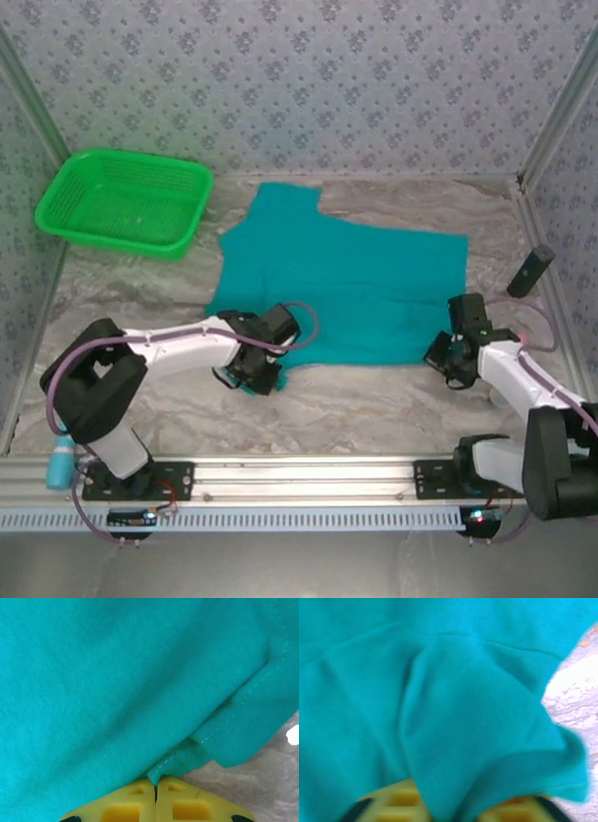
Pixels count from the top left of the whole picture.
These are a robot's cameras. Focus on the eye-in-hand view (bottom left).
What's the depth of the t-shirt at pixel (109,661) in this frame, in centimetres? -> Roughly 8.2cm from the viewpoint.
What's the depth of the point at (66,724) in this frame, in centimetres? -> Roughly 9.1cm from the viewpoint.
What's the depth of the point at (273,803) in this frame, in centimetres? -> Roughly 8.8cm from the viewpoint.
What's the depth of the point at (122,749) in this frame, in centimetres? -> Roughly 8.8cm from the viewpoint.
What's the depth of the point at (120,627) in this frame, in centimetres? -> Roughly 8.0cm from the viewpoint.
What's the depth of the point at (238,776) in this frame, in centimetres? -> Roughly 8.9cm from the viewpoint.
